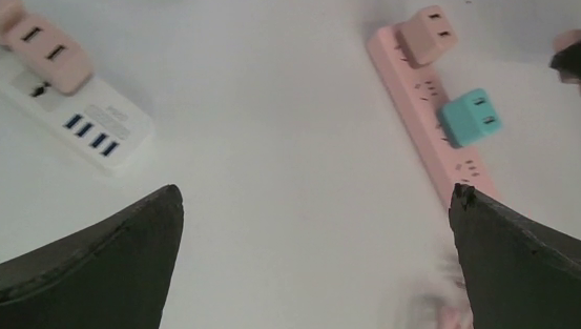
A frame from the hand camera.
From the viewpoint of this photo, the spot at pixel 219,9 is 41 cm away.
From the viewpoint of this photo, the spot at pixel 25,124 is 34 cm away.
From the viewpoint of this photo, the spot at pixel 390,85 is 42 cm away.
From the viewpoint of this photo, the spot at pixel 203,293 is 35 cm away.
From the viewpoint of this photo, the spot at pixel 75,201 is 34 cm away.
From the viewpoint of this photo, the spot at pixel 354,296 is 38 cm away.
